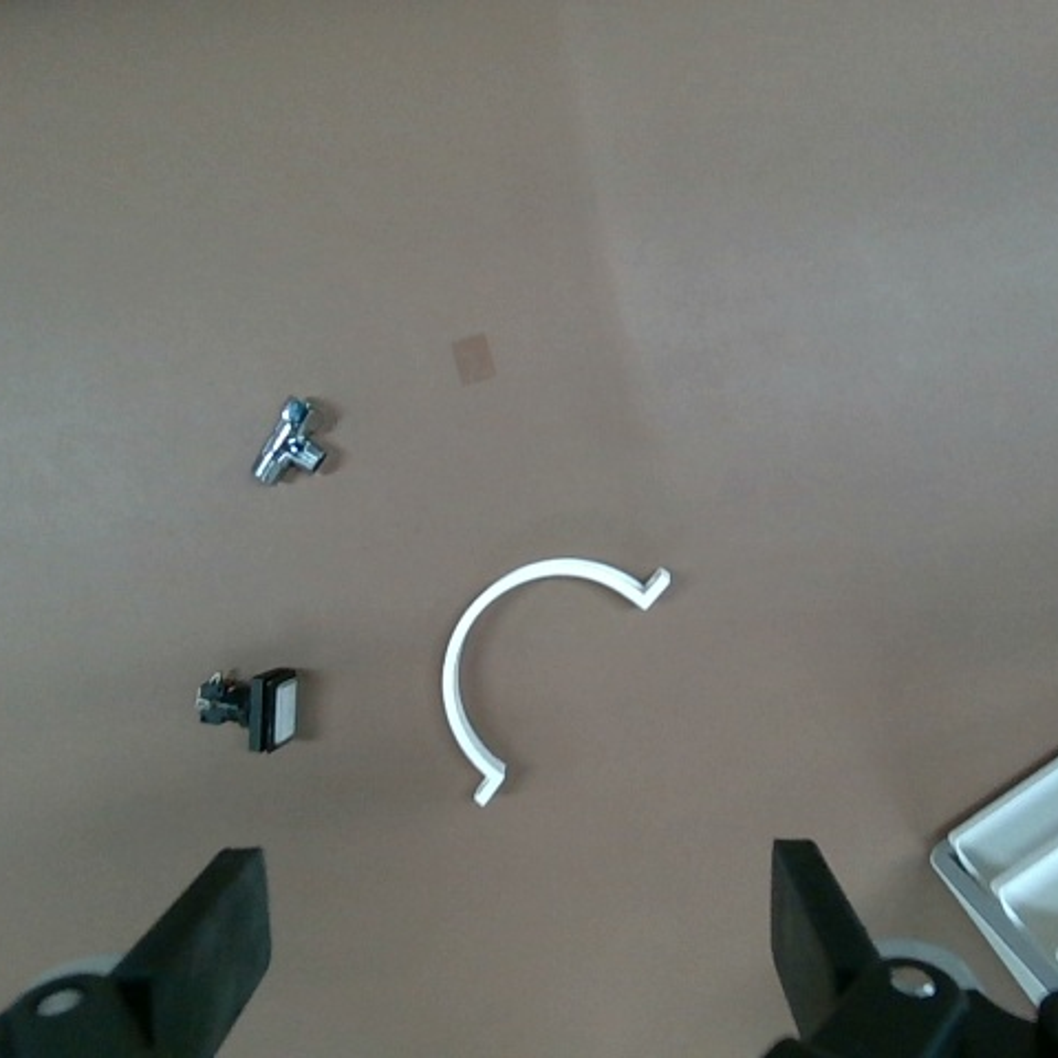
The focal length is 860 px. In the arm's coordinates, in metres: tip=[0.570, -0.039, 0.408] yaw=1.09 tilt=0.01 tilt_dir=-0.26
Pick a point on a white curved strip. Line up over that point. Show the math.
White curved strip: pixel (602, 574)
Spot straight below the gripper: (562, 574)
Offset right in the picture ≈ 0.027 m
Offset up in the picture ≈ 0.000 m
Picture right, in the arm's axes = (cos(yaw), sin(yaw)) = (cos(1.09), sin(1.09)) = (0.462, 0.887)
Picture up, in the arm's axes = (-sin(yaw), cos(yaw)) = (-0.887, 0.462)
Move = offset right × picture right + offset up × picture up = 0.027 × (0.462, 0.887) + 0.000 × (-0.887, 0.462) = (0.012, 0.024) m
Target = tip + move = (0.570, -0.039) + (0.012, 0.024) = (0.582, -0.015) m
Distance to move = √(0.012² + 0.024²) = 0.027 m
Lined up to begin with (within 0.02 m)? 0.027 ≥ 0.02, so no
